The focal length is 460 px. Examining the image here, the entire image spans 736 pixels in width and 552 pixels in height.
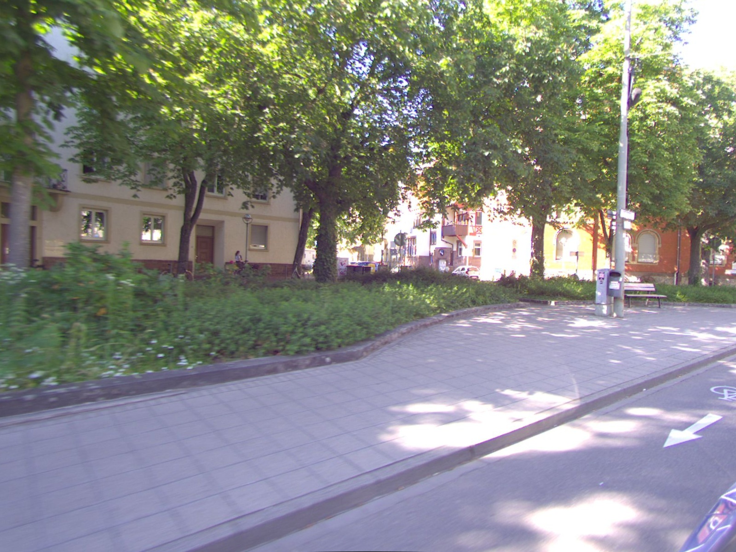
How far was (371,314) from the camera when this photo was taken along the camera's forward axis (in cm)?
723

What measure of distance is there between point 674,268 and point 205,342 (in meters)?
41.2

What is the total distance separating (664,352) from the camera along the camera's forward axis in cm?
795

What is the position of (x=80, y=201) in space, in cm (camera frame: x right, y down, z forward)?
(-1398, -347, 2220)

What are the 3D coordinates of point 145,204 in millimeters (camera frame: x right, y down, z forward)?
(-12064, -3759, 24791)

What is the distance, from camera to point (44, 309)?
5402 millimetres

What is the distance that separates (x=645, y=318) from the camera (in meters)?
12.5

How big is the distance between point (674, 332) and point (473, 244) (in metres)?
47.7

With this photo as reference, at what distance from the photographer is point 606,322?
11.3m

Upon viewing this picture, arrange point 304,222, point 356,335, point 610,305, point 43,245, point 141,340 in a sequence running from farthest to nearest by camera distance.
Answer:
point 304,222 > point 43,245 > point 610,305 > point 356,335 > point 141,340

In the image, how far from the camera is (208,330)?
216 inches

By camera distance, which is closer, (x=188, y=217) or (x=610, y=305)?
(x=610, y=305)

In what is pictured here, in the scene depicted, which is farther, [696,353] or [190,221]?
[190,221]

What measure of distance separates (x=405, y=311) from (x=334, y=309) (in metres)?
2.56

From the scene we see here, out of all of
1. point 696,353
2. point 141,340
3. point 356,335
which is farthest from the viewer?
point 696,353

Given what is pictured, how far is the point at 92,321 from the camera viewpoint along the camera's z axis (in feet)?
18.0

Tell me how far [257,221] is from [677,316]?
23575 millimetres

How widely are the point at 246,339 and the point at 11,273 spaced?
2.77m

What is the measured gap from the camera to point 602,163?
1920 centimetres

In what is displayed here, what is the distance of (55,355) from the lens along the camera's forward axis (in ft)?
15.7

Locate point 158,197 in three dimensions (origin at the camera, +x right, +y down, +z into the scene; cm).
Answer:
(-1160, -422, 2535)

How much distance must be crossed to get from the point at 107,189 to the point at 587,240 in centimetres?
3465

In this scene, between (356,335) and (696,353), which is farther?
(696,353)
